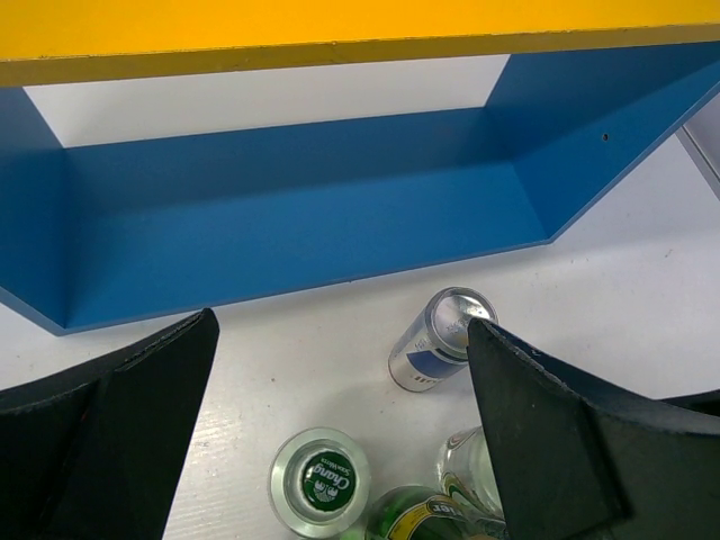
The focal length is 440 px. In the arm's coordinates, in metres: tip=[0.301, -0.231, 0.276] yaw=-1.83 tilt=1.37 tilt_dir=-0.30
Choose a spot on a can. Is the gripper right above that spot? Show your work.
Can: at (431, 351)
Where the gripper would land: (298, 431)
Offset right in the image ≈ 0.083 m
Offset up in the image ≈ 0.041 m
Image right, in the arm's axes = (cos(yaw), sin(yaw)) = (cos(-1.83), sin(-1.83)) = (-0.256, -0.967)
Image up, in the arm's axes = (-sin(yaw), cos(yaw)) = (0.967, -0.256)
Move = offset right · image right + offset up · image up = 0.083 · (-0.256, -0.967) + 0.041 · (0.967, -0.256) = (0.018, -0.091) m
Target = tip + move = (0.301, -0.231) + (0.018, -0.091) = (0.319, -0.322) m
Distance to move = √(0.018² + (-0.091)²) = 0.093 m
Lined up (within 0.02 m)? 0.093 ≥ 0.02, so no
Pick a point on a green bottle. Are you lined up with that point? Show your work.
Green bottle: at (411, 512)
Where the gripper would land: (298, 431)
Offset right in the image ≈ 0.068 m
Offset up in the image ≈ -0.060 m
Image right, in the arm's axes = (cos(yaw), sin(yaw)) = (cos(-1.83), sin(-1.83)) = (-0.256, -0.967)
Image up, in the arm's axes = (-sin(yaw), cos(yaw)) = (0.967, -0.256)
Move = offset right · image right + offset up · image up = 0.068 · (-0.256, -0.967) + (-0.060) · (0.967, -0.256) = (-0.075, -0.050) m
Target = tip + move = (0.301, -0.231) + (-0.075, -0.050) = (0.226, -0.281) m
Distance to move = √((-0.075)² + (-0.050)²) = 0.090 m
Lined up (within 0.02 m)? 0.090 ≥ 0.02, so no
